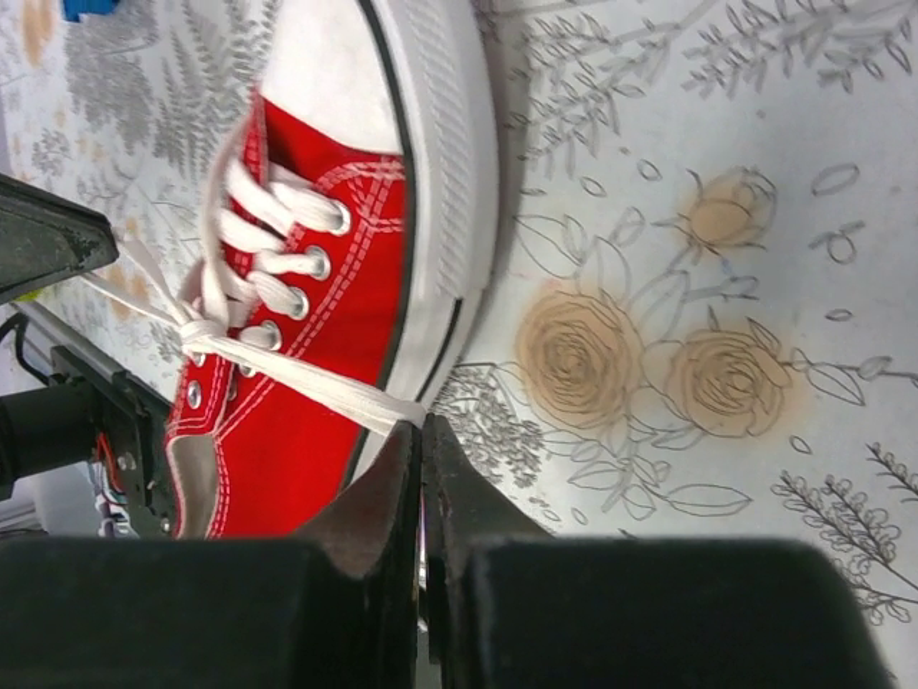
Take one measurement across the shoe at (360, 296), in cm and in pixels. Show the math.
True span ≈ 9.5 cm
Edges: (206, 188), (454, 362)
Span in the image = √((454 − 206)² + (362 − 188)²) = 303 px
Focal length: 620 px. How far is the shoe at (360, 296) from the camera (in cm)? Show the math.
Depth = focal length × true span / span in the image = 620 × 9.5 / 303 = 19.4 cm
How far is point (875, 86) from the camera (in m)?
0.117
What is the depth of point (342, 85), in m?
0.168
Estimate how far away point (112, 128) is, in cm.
38.3
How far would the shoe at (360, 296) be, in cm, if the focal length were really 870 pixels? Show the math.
Depth = focal length × true span / span in the image = 870 × 9.5 / 303 = 27.3 cm
